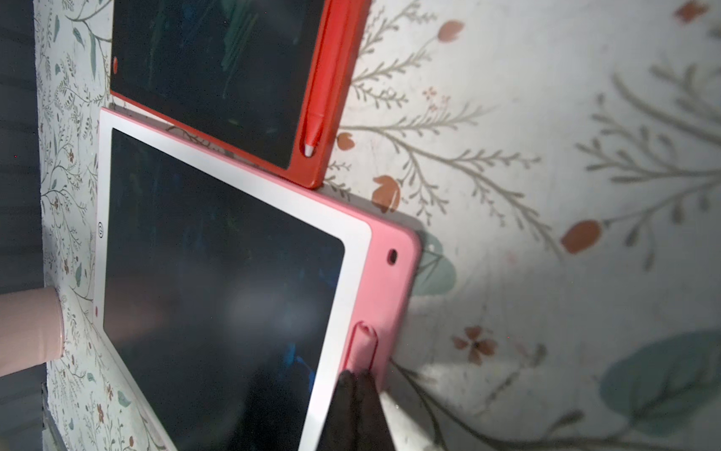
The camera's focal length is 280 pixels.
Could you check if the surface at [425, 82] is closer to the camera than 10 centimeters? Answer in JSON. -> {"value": true}
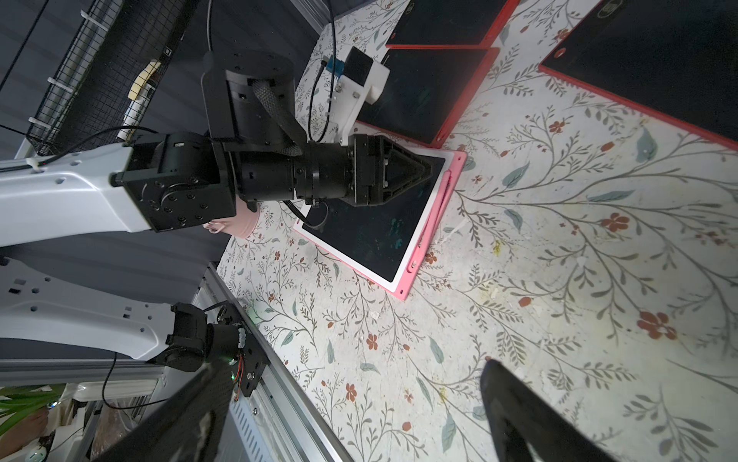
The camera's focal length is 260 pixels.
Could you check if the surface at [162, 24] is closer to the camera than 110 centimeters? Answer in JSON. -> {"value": true}
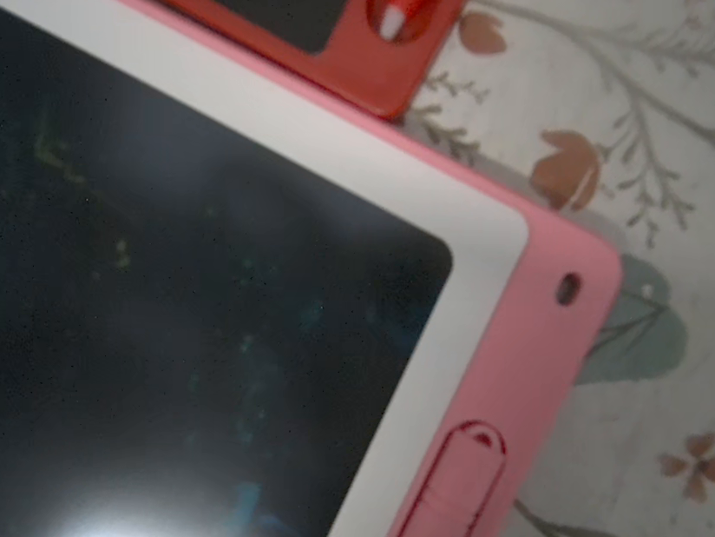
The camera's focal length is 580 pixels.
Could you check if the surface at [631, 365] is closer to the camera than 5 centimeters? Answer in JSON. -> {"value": false}
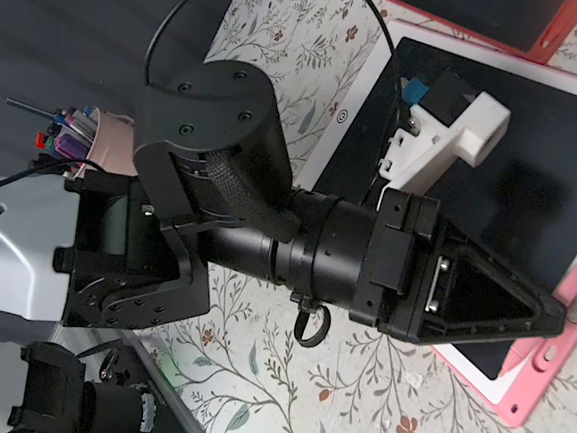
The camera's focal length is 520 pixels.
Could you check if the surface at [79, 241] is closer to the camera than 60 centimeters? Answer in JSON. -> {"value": true}
